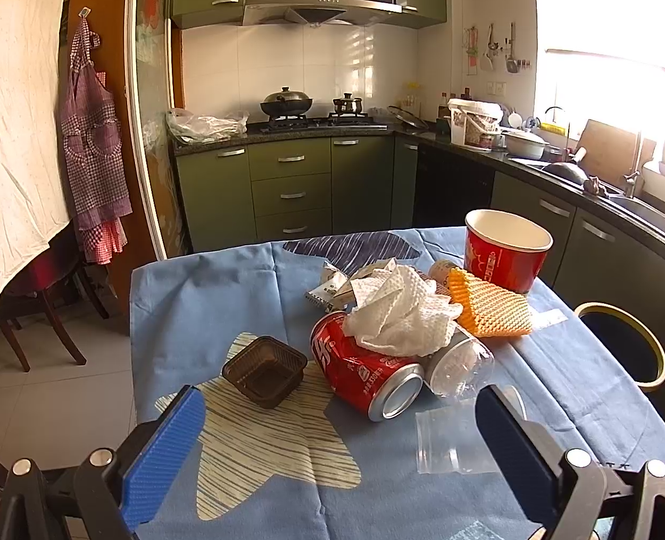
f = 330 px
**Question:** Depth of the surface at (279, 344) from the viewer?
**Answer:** 0.3 metres.

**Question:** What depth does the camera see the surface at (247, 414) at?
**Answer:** 0.3 metres.

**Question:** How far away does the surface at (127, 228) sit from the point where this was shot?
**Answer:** 1.2 metres.

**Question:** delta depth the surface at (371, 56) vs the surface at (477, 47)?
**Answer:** 0.5 metres.

